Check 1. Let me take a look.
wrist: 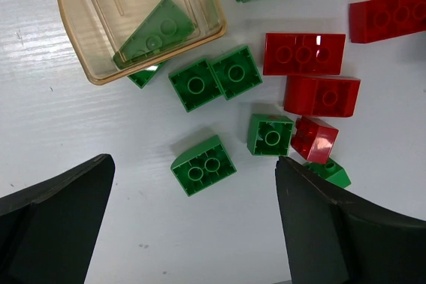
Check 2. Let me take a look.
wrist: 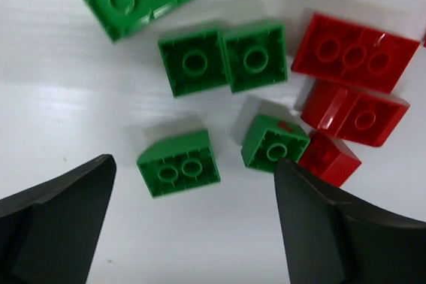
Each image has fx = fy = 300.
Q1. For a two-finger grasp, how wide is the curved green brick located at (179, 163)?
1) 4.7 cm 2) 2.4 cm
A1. 1) 4.7 cm

